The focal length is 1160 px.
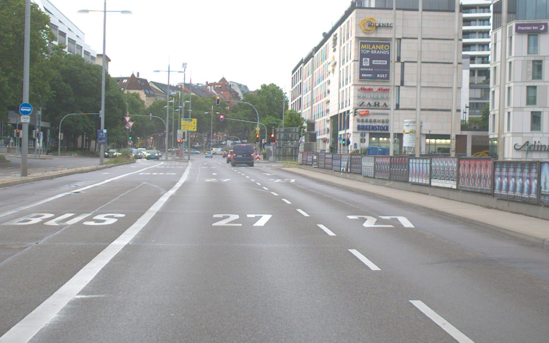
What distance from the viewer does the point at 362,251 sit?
17165 mm

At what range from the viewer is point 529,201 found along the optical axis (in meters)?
26.0

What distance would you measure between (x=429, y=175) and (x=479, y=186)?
24.3 feet

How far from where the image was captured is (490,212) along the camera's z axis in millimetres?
25702

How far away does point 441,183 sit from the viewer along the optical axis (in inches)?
1411

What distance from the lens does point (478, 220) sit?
2421cm

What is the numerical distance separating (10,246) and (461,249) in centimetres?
690

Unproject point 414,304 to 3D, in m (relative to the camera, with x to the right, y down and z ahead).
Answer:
(1.40, 1.32, 11.59)

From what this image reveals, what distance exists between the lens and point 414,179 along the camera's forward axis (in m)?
41.3

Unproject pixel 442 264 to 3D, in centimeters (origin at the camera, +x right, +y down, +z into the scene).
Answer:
(224, 124, 1553)

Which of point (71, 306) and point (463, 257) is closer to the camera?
point (71, 306)

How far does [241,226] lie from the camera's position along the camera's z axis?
22.3 m

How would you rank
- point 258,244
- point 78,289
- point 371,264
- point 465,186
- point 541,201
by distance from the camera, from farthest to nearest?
point 465,186
point 541,201
point 258,244
point 371,264
point 78,289

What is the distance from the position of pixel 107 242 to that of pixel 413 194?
18.3m

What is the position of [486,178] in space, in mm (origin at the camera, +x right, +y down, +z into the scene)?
(5481, 184, 29998)

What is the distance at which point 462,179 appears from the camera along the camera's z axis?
33070 mm

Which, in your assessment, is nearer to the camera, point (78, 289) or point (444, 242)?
point (78, 289)

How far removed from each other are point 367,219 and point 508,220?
3.28 metres

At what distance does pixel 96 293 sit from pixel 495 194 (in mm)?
18919

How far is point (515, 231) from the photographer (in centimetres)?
2100

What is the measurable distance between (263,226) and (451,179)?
44.0 feet

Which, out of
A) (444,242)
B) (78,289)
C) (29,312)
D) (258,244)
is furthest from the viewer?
(444,242)
